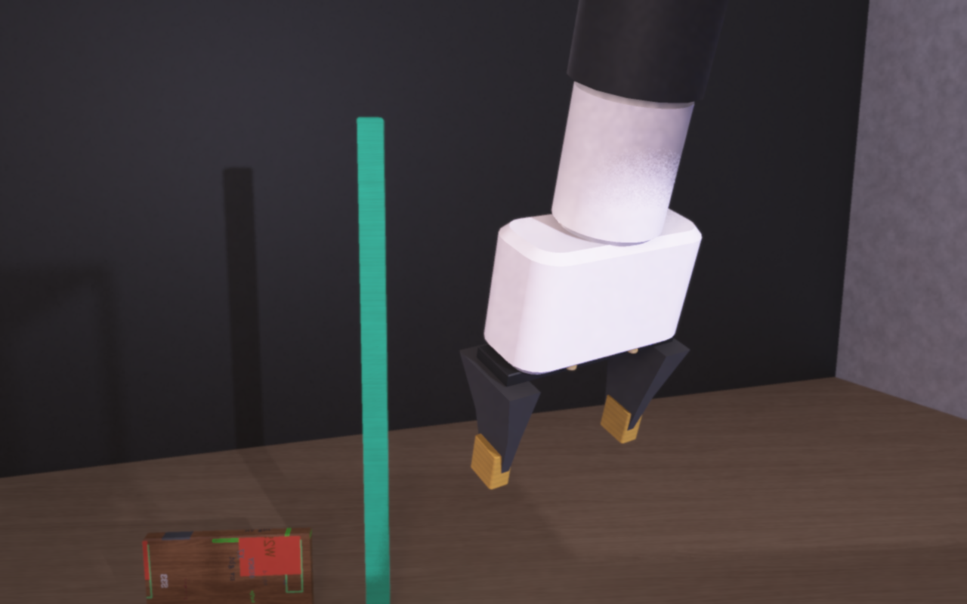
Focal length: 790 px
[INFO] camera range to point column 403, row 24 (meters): 3.4
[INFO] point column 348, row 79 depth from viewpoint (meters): 3.3
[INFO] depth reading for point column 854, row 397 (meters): 4.2
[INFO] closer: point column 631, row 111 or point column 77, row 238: point column 631, row 111
